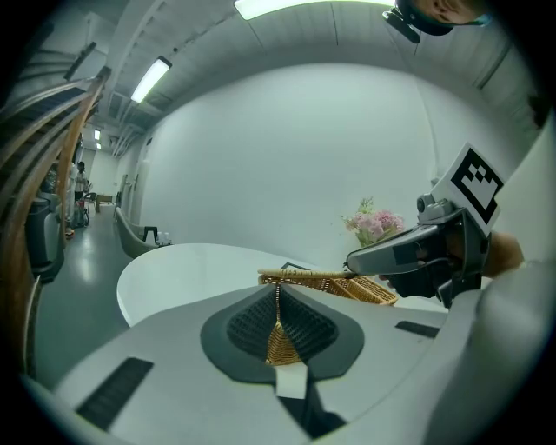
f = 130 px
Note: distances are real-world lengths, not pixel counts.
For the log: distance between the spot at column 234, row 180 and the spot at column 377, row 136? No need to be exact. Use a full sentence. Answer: The straight-line distance between the spot at column 234, row 180 and the spot at column 377, row 136 is 0.89 m.
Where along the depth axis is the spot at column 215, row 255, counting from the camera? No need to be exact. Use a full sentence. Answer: The camera is separated from the spot at column 215, row 255 by 0.49 m.
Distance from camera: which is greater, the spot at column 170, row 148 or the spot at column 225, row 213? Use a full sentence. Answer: Ranking the spot at column 170, row 148 and the spot at column 225, row 213 by depth, the farther comes out as the spot at column 170, row 148.
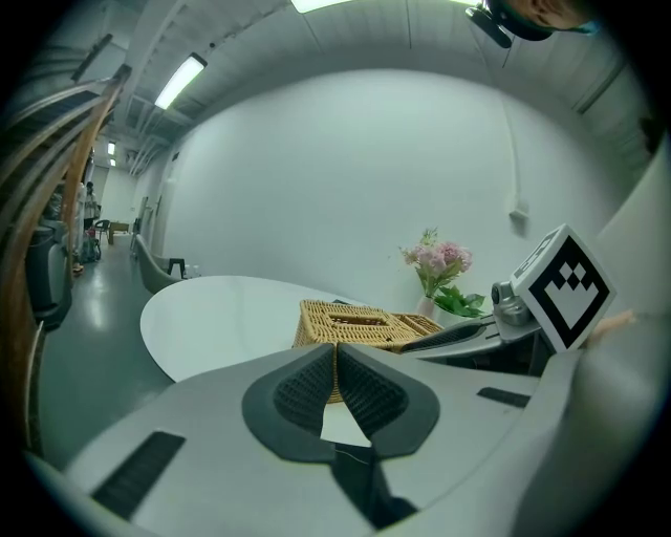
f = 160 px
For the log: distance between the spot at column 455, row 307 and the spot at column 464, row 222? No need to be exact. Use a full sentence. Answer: The straight-line distance between the spot at column 455, row 307 and the spot at column 464, row 222 is 0.39 m.
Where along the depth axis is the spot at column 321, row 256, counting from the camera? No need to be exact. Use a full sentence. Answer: The camera is separated from the spot at column 321, row 256 by 0.74 m.
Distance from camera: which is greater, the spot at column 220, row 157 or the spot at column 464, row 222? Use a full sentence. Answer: Ranking the spot at column 220, row 157 and the spot at column 464, row 222 by depth, the farther comes out as the spot at column 220, row 157.
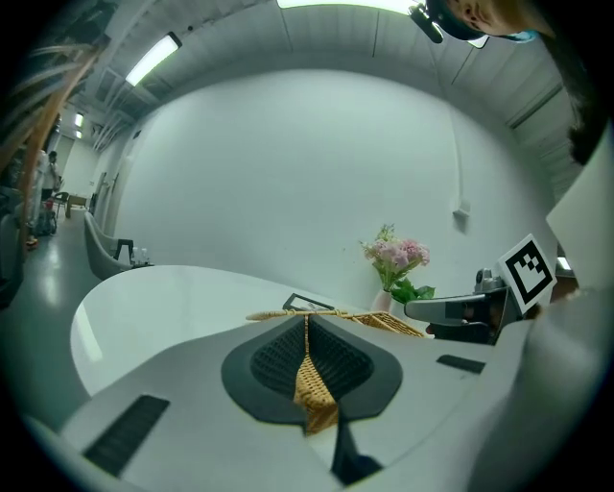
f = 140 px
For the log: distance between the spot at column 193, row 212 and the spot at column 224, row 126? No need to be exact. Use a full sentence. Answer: The straight-line distance between the spot at column 193, row 212 and the spot at column 224, row 126 is 0.63 m.
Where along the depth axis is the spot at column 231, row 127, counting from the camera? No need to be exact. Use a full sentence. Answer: The camera is separated from the spot at column 231, row 127 by 0.74 m.
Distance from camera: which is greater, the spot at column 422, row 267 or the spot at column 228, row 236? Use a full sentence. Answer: Ranking the spot at column 422, row 267 and the spot at column 228, row 236 by depth, the farther comes out as the spot at column 228, row 236.
